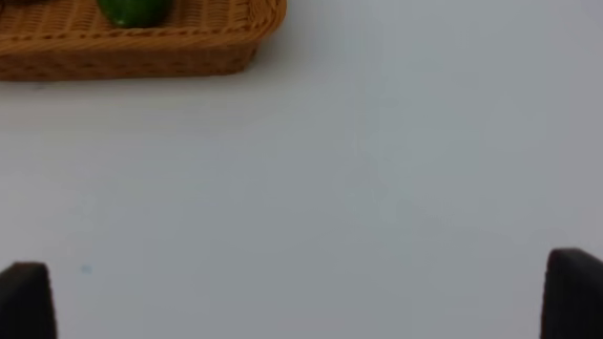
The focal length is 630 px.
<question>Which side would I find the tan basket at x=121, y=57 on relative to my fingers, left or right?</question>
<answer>left</answer>
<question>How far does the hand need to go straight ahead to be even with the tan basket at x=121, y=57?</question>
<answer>39.5 centimetres</answer>
